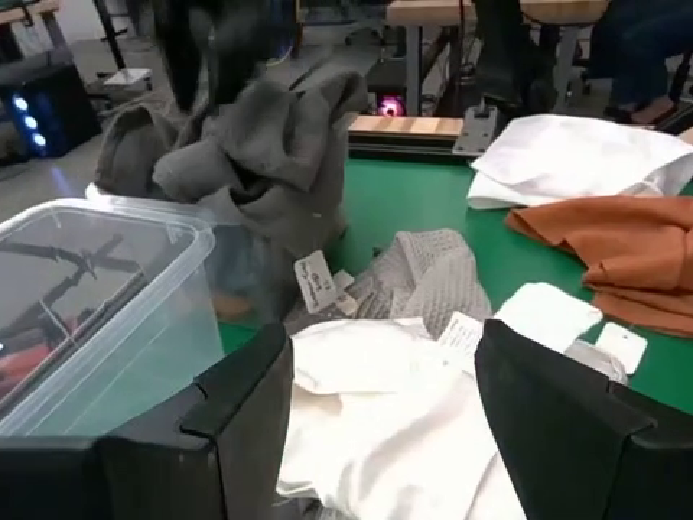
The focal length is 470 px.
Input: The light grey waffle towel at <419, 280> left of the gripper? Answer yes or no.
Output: no
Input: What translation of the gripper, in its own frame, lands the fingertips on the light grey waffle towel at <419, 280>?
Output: right 6.8 cm, down 11.8 cm, forward 33.4 cm
